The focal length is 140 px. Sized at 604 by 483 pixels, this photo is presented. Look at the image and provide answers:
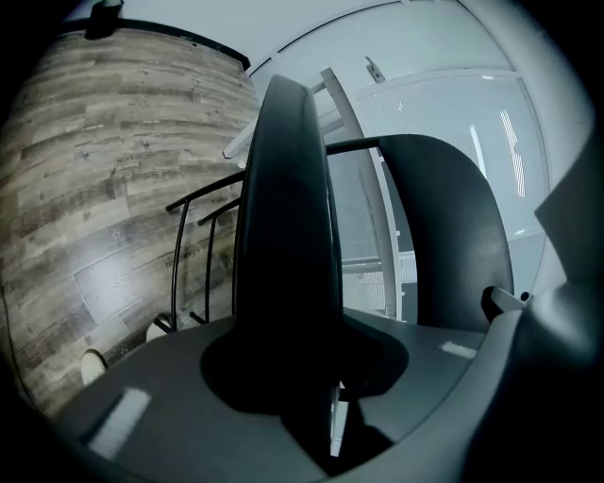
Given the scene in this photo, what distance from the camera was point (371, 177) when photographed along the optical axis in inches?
17.00

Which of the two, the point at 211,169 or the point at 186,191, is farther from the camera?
the point at 211,169

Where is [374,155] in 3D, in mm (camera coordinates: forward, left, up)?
(395, -242, 271)

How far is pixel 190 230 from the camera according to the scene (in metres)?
0.569

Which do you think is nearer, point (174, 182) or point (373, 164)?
point (373, 164)

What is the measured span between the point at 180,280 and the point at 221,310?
252 mm

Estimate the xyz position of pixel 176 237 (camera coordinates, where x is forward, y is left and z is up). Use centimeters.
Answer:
(51.2, 54.3, 0.4)

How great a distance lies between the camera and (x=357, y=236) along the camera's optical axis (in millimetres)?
1103

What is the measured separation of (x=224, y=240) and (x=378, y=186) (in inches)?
29.59

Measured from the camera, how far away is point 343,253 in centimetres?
124.4

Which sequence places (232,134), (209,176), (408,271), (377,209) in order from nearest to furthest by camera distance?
1. (377,209)
2. (209,176)
3. (232,134)
4. (408,271)

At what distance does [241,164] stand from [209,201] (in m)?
0.367

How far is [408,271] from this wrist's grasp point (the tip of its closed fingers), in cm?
125.6

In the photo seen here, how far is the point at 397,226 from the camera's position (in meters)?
0.912

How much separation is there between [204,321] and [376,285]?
1253mm

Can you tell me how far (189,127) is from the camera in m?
0.560

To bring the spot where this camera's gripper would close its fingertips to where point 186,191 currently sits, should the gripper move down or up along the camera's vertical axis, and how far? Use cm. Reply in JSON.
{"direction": "up", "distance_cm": 28.2}

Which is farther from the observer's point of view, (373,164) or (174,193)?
(174,193)

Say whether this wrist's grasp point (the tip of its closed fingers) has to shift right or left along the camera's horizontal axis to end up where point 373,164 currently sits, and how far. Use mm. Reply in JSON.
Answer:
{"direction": "right", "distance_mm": 233}

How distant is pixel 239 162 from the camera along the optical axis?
849 millimetres

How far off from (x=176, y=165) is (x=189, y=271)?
0.515 m

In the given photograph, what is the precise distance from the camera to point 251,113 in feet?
3.184

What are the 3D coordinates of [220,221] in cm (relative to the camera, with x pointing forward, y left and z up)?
(71.0, 42.8, 9.2)

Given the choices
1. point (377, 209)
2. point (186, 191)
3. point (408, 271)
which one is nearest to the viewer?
point (377, 209)

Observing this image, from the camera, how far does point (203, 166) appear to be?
0.643 m

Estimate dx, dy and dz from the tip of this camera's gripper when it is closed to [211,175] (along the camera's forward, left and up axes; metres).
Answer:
(0.574, 0.495, 0.401)

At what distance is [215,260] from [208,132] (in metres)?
0.771
